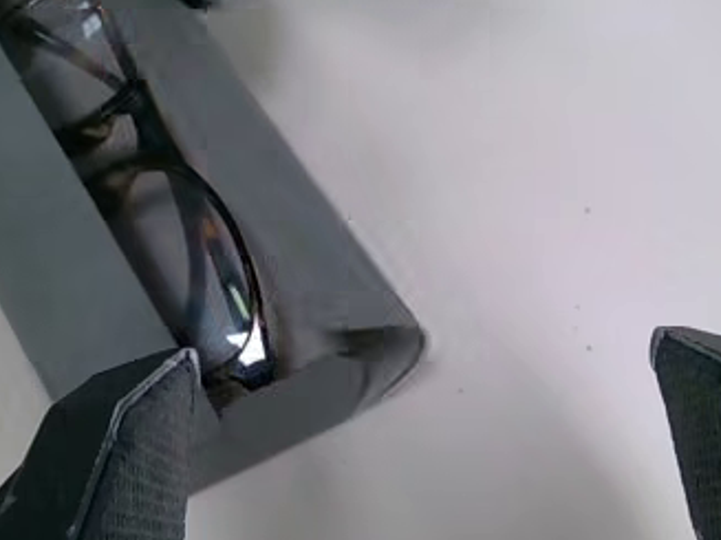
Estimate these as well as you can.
Operator: quick check: the spot at pixel (239, 296) or the spot at pixel (87, 497) closer to cam? Reply in plain English.
Robot: Between the spot at pixel (239, 296) and the spot at pixel (87, 497), the lens is nearest to the spot at pixel (87, 497).
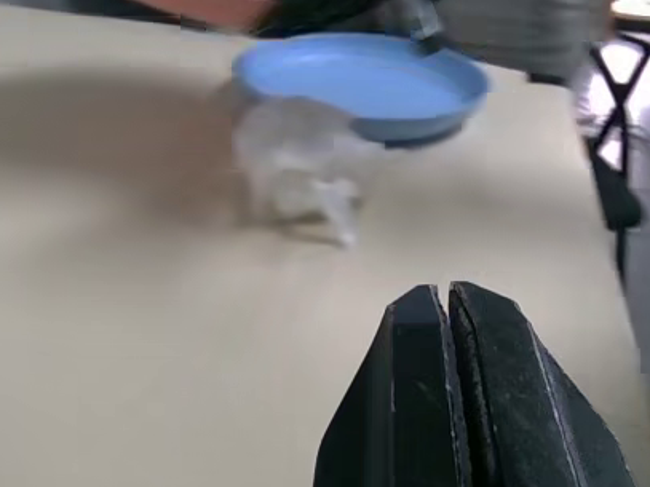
Operator: quick check: the spot at pixel (245, 66) or the spot at pixel (500, 245) closer to cam? Reply in plain English.
Robot: Between the spot at pixel (245, 66) and the spot at pixel (500, 245), the lens is nearest to the spot at pixel (500, 245).
